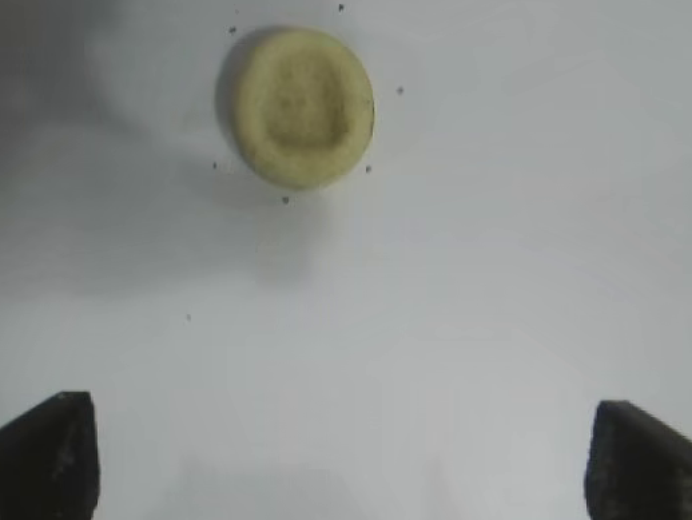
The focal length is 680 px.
**Would you say the spot at (x=420, y=203) lies more than 500 mm from where the camera is?**
No

**Quick one: depth of the spot at (x=342, y=264)? Use mm.**
295 mm

**Compute the depth of the spot at (x=131, y=268) in camera coordinates. Use mm.**
290 mm

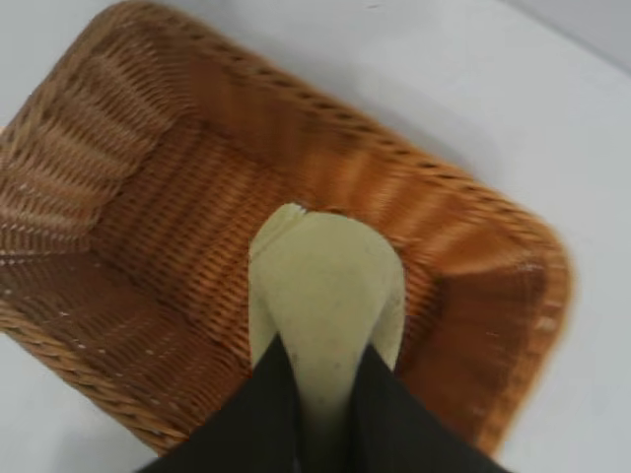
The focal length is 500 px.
**Would you say the spot at (x=521, y=317) lies more than 500 mm from where the camera is?**
No

**Quick one: depth of the spot at (x=420, y=230)? Use mm.**
305 mm

**Compute the depth of the spot at (x=497, y=232) in camera coordinates. Use mm.**
258 mm

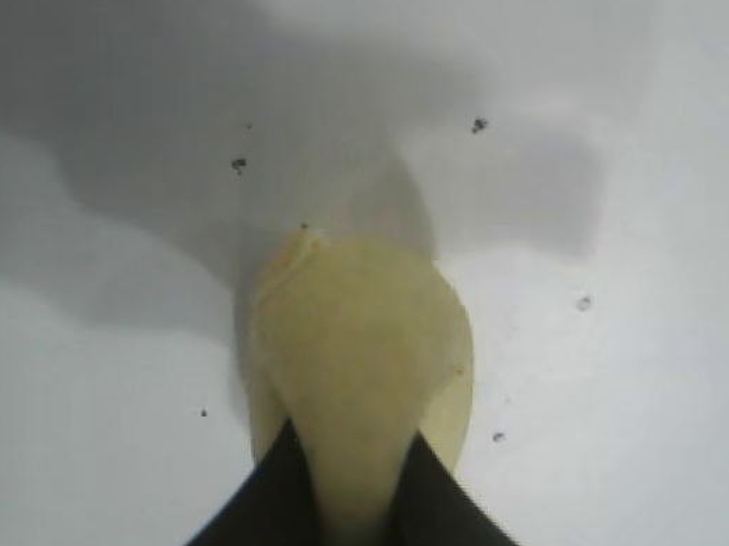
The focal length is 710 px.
**Would you say the spot at (x=208, y=334) lies more than 210 mm from where the camera is?**
No

**Quick one: depth of the spot at (x=82, y=293)? Use mm.**
146 mm

**Compute the depth of the spot at (x=428, y=241) in camera coordinates. Use mm.**
138 mm

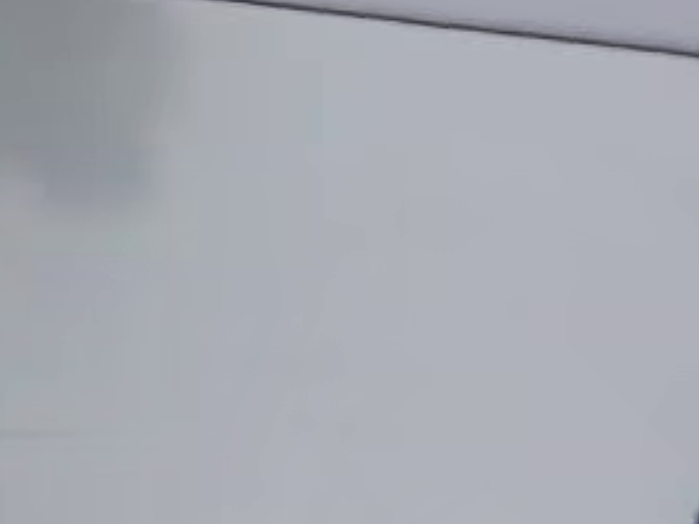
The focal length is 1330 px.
**Would you say the spot at (x=155, y=69) lies more than 100 mm from where the camera is?**
Yes

**Quick one: depth of the spot at (x=241, y=397)? Use mm.**
299 mm

**Compute the depth of the spot at (x=79, y=394) in camera coordinates. Use mm.**
293 mm

